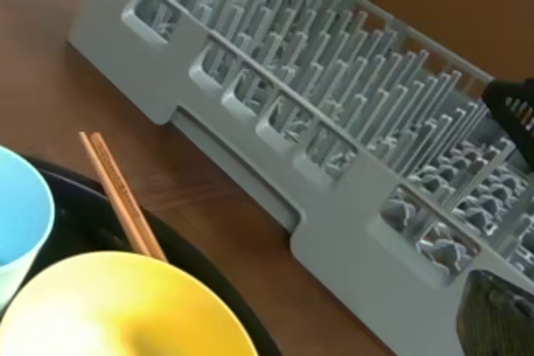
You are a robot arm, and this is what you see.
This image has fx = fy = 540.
How far are the fingers' ends from the black tray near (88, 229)?
[a] 50.1 centimetres [b] 26.2 centimetres

b

